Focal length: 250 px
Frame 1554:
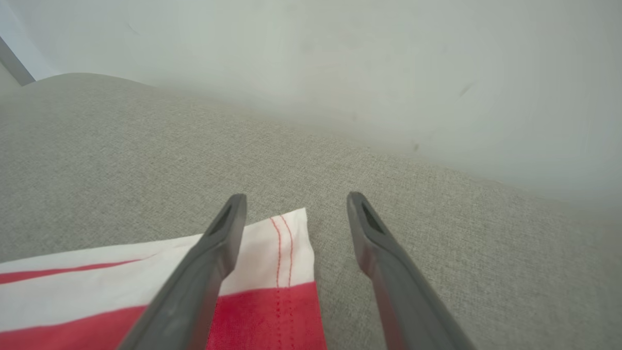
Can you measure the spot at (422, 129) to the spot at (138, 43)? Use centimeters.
About 40.4 cm.

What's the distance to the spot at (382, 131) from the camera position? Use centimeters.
About 30.8 cm.

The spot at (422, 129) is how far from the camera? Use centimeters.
About 29.0 cm.

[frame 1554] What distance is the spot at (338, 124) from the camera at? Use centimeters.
About 32.5 cm.

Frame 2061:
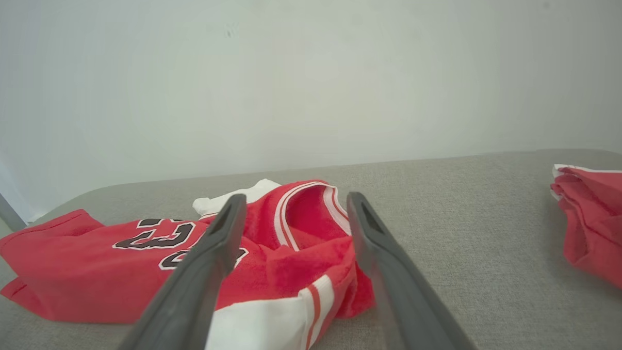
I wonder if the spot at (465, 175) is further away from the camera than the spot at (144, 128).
No.

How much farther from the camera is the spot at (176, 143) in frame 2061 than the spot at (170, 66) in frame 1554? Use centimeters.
24.2 cm.

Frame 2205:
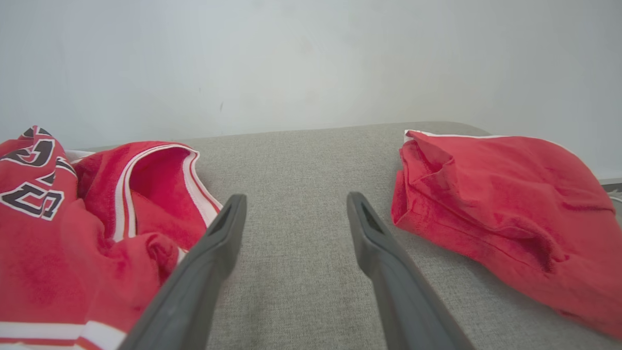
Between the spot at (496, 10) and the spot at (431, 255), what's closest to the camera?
The spot at (431, 255).

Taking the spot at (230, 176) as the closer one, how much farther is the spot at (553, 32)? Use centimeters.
About 13.5 cm.

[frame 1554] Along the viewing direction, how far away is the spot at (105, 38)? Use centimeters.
About 36.3 cm.

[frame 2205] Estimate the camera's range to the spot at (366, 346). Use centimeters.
About 13.0 cm.

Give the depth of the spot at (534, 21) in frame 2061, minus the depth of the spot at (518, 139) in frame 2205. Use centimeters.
17.3 cm.

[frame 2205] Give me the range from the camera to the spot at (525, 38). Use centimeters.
About 39.8 cm.

